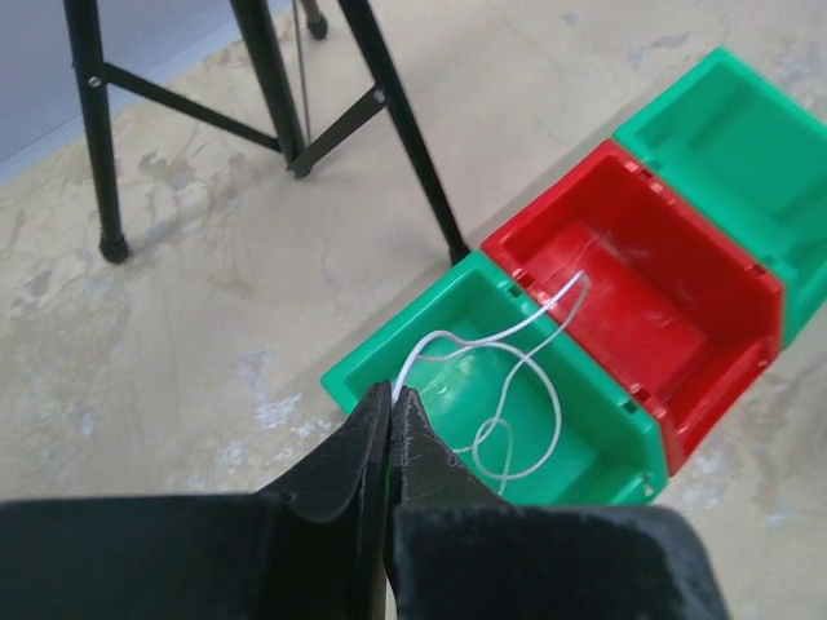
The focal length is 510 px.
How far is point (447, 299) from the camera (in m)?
0.295
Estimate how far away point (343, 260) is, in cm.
37.7
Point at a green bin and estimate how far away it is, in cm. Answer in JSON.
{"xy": [607, 459], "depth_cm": 32.7}
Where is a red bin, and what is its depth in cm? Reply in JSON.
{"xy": [679, 317], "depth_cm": 36.8}
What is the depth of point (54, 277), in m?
0.365
